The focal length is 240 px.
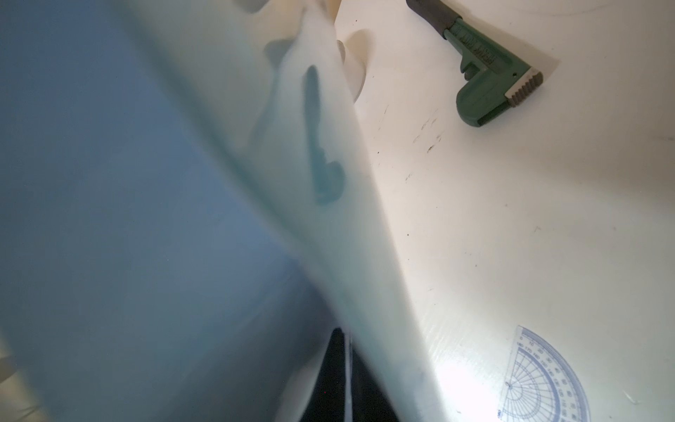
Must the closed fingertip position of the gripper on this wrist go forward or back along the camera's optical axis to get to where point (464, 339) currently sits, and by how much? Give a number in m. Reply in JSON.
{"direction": "forward", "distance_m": 0.119}

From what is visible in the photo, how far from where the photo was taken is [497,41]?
22.8 cm

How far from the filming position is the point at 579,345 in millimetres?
162

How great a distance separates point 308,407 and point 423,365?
220 millimetres

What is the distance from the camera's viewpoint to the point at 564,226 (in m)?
0.176

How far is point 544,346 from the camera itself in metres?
0.175

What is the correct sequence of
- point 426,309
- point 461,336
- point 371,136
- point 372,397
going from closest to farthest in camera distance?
1. point 372,397
2. point 461,336
3. point 426,309
4. point 371,136

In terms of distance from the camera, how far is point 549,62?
0.197 metres

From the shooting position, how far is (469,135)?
23.6cm

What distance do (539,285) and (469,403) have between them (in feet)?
0.373

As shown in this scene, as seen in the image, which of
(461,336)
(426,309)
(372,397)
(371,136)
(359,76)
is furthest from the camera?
(359,76)

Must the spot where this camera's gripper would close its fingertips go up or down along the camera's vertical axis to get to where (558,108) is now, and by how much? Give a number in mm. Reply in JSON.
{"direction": "up", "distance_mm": 124}

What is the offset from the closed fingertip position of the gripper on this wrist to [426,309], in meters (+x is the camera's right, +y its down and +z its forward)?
(0.085, 0.047, 0.148)

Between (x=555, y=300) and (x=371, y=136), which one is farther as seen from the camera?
(x=371, y=136)

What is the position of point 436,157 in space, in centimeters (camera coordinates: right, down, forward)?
(10.2, -5.0, 25.8)

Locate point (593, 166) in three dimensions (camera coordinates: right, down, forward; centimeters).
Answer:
(18.0, -2.7, 16.9)

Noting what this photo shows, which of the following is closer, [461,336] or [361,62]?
[461,336]

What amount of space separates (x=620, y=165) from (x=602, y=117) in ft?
0.114

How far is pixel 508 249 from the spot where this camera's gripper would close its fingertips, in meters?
0.175

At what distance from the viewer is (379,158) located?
31.7 cm

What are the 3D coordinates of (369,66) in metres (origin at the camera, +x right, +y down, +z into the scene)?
(0.040, -0.197, 0.356)

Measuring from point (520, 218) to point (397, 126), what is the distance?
0.169 metres

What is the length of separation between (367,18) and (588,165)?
0.355 metres

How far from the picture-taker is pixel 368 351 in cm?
25.4

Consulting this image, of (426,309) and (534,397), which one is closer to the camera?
(534,397)

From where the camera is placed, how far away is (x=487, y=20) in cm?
23.9

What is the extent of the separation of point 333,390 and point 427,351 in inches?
8.28
